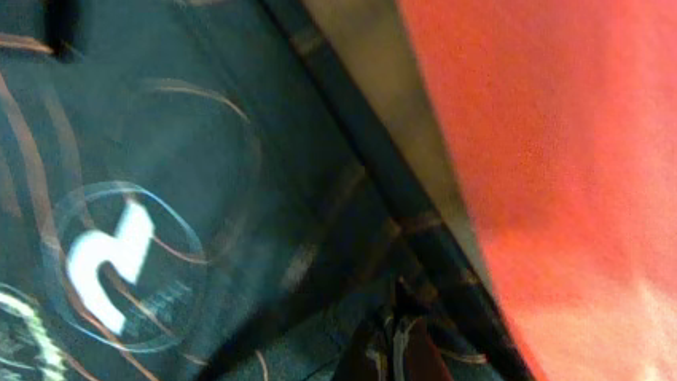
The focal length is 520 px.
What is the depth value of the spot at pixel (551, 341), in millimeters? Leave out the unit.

109

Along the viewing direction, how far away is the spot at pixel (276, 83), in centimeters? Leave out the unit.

11.9

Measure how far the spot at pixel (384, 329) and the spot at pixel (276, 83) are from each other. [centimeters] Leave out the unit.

6.1

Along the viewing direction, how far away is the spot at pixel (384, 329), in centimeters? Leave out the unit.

8.9

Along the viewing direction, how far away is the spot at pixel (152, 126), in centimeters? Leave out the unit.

13.0

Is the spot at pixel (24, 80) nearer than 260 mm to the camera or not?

Yep.

